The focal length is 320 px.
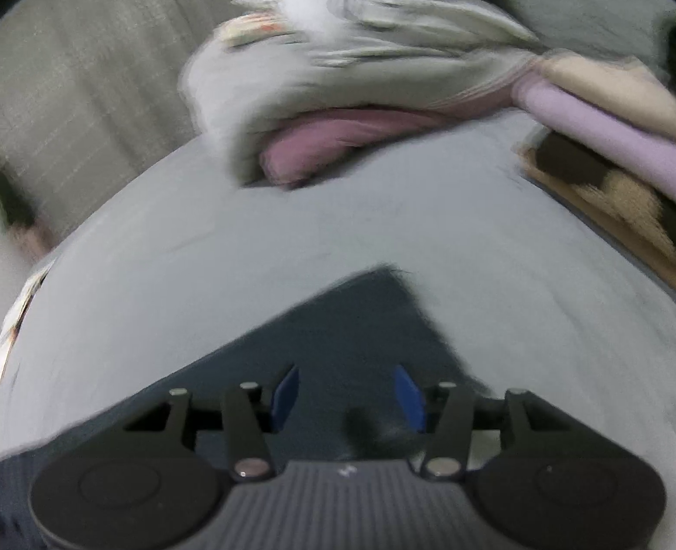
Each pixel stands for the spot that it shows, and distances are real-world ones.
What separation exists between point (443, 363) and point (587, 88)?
0.819ft

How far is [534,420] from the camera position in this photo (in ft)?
0.234

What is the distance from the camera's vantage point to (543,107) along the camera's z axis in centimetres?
21.8

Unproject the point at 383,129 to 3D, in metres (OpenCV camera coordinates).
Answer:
(0.063, -0.209, 0.426)

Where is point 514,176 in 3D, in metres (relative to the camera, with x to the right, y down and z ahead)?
(0.184, -0.107, 0.293)

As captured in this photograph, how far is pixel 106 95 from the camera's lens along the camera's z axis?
62.98 inches

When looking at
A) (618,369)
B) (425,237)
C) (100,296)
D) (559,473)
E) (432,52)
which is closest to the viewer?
(559,473)

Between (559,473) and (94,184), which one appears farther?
(94,184)

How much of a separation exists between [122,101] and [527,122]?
2.472 m

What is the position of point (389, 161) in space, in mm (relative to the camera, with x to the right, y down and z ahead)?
(66, -147, 398)

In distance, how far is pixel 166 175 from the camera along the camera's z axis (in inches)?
36.16

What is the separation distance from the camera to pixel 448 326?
20.7 cm

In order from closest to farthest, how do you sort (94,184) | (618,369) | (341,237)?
(618,369) → (341,237) → (94,184)

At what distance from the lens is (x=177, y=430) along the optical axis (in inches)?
2.62

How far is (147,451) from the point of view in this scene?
0.176ft

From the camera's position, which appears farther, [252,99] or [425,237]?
[252,99]

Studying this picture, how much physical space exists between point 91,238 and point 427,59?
1.083m

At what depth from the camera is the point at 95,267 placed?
624 millimetres

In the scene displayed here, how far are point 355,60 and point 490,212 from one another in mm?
282

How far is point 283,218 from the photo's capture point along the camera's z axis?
1.300 feet

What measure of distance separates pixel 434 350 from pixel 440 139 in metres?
0.318

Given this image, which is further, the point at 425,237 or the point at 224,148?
the point at 224,148

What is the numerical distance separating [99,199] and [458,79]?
8.632 ft
